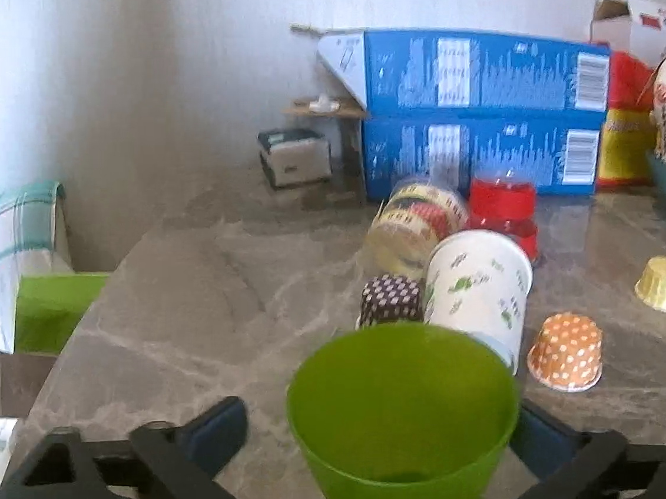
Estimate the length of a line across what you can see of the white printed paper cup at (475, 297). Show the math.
Physical span ≈ 6.1 cm
Endpoints: (425, 288), (526, 306)
Apparent span = sqrt((526 - 425)^2 + (306 - 288)^2) = 103 px
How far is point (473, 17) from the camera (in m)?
0.634
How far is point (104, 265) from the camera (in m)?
0.769
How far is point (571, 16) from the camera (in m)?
0.640
